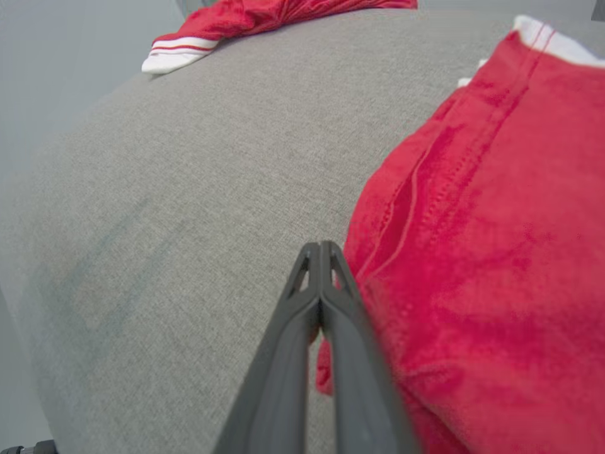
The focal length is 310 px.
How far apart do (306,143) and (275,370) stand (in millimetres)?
173

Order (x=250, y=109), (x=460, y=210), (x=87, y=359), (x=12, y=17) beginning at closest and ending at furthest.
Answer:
(x=460, y=210) → (x=87, y=359) → (x=250, y=109) → (x=12, y=17)

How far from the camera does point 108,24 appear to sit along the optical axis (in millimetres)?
824

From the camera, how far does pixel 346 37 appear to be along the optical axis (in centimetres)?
30.1

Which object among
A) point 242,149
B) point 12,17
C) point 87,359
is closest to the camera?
point 87,359

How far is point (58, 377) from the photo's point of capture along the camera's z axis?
0.185 meters

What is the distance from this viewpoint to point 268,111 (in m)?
0.251

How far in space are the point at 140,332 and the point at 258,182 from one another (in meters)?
0.112

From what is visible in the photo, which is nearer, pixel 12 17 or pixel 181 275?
pixel 181 275

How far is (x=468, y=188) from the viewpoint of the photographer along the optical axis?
0.333 ft

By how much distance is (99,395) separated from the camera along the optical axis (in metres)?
0.165

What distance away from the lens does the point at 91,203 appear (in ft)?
0.860

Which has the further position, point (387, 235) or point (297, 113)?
point (297, 113)

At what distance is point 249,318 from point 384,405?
0.353 ft

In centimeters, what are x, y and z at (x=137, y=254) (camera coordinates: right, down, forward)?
(-10.9, 1.8, 20.8)

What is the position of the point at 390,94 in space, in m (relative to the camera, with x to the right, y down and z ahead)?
(0.063, -0.094, 0.218)

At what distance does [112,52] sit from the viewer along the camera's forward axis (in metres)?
0.858

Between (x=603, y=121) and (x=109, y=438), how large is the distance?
24.7 centimetres

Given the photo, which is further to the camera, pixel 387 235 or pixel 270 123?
pixel 270 123

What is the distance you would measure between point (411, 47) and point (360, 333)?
269 mm

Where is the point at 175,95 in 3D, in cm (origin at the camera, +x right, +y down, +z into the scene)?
(-13.5, -14.0, 33.0)

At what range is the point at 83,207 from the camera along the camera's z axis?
0.868 ft

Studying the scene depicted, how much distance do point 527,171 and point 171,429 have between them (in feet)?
0.584
